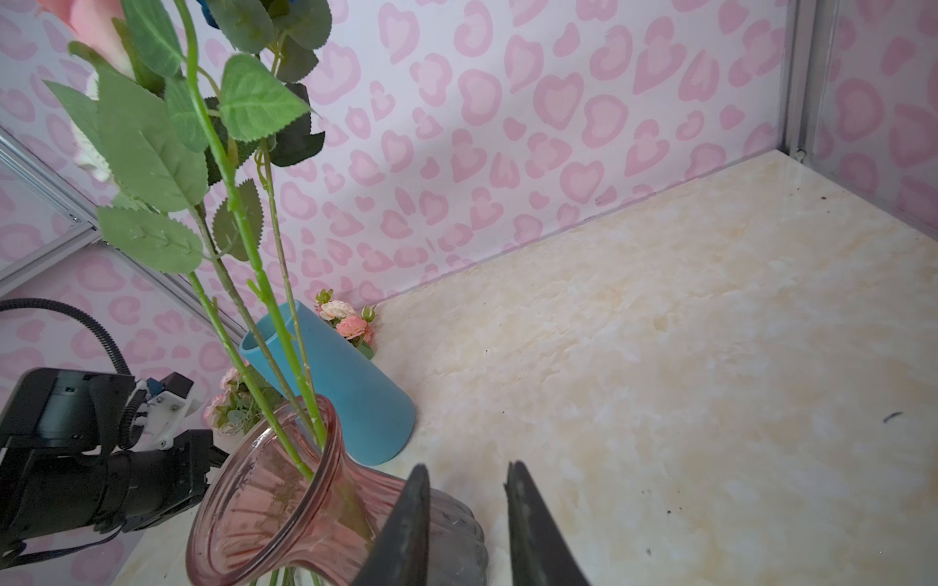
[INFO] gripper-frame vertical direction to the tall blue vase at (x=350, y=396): Down
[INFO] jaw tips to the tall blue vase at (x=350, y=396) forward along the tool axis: 218 mm
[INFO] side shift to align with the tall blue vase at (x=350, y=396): Left 125 mm
